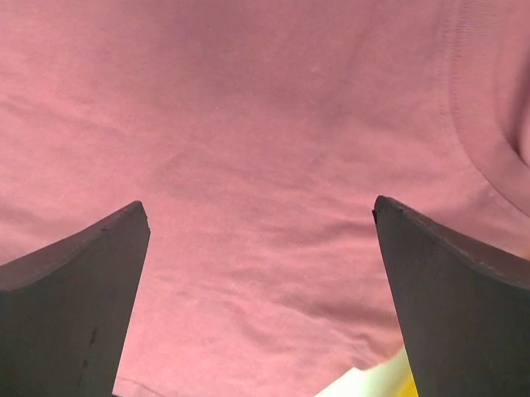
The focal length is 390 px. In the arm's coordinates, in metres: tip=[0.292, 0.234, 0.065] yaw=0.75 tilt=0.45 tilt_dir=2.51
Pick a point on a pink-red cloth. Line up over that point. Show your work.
Pink-red cloth: pixel (249, 74)
Where the gripper would land: (271, 151)
Error right in the image ~ -0.011 m
Error up in the image ~ 0.039 m
Image right, in the arm's axes = (cos(yaw), sin(yaw)) = (cos(0.75), sin(0.75)) = (0.732, 0.682)
Image up, in the arm's axes = (-sin(yaw), cos(yaw)) = (-0.682, 0.732)
Move = error right * image right + error up * image up = -0.011 * (0.732, 0.682) + 0.039 * (-0.682, 0.732) = (-0.035, 0.021) m
Target = tip + move = (0.292, 0.234) + (-0.035, 0.021) = (0.257, 0.255) m
Length of the move = sqrt((-0.035)**2 + 0.021**2) = 0.041 m
Lined up before the move (within 0.02 m)? 0.041 >= 0.02, so no
